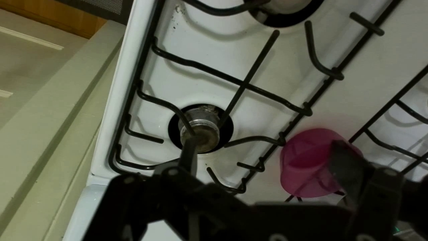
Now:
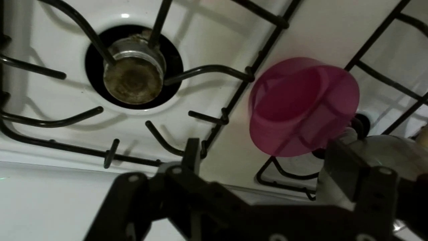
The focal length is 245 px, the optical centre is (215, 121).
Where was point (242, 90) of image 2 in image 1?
[275, 147]
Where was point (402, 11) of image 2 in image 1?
[399, 99]
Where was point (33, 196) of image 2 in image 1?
hidden
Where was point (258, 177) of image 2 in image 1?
hidden
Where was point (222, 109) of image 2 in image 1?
[259, 158]
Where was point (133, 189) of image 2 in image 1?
on the gripper
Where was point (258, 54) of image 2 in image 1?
[289, 124]
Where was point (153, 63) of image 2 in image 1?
[215, 128]
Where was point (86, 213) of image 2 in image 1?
[158, 227]
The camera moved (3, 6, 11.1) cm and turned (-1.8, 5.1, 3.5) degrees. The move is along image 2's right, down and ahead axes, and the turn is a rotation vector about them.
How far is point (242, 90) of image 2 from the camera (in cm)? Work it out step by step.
Match in image 1: (275, 147)
Lens distortion: small
Without the rotation = (275, 147) rotated by (1.8, -5.1, -3.5) degrees = (253, 136)
Shift in y = 136 - 90 = 46 px
Pixels from centre = 136 - 121 = 15 px
Depth = (focal length * move down - pixels from centre * move ahead) / shift = (245 * 6 - 15 * 11.1) / 46 = (1470 - 166.5) / 46 = 1303.5 / 46 = 28.3 cm
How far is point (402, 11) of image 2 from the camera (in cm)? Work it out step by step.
Match in image 1: (399, 99)
Lens distortion: small
Without the rotation = (399, 99) rotated by (1.8, -5.1, -3.5) degrees = (366, 83)
Shift in y = 83 - 11 = 72 px
Pixels from centre = 83 - 121 = -38 px
Depth = (focal length * move down - pixels from centre * move ahead) / shift = (245 * 6 - (-38) * 11.1) / 72 = (1470 - (-421.8)) / 72 = 1891.8 / 72 = 26.3 cm
